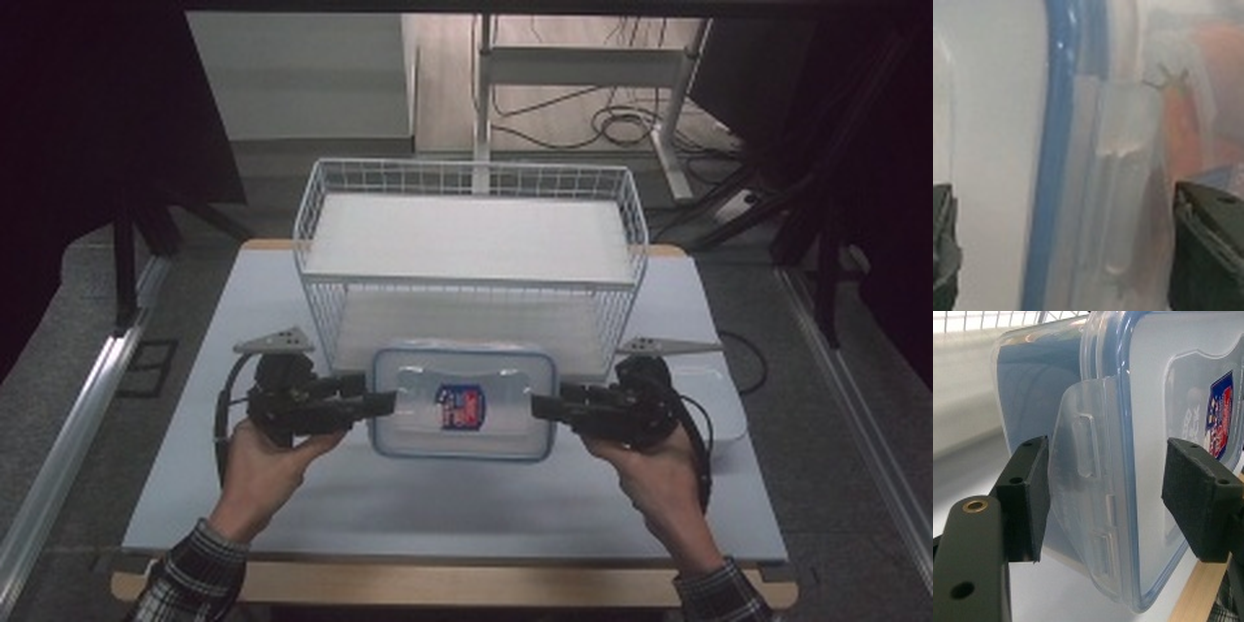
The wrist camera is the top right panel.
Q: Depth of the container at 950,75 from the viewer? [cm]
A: 10.3 cm
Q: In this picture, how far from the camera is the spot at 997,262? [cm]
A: 9.6 cm
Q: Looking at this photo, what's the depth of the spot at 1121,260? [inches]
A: 3.8 in
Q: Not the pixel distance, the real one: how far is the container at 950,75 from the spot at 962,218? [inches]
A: 1.0 in
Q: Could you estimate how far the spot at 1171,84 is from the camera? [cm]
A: 10.0 cm
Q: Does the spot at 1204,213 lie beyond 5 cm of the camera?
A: Yes
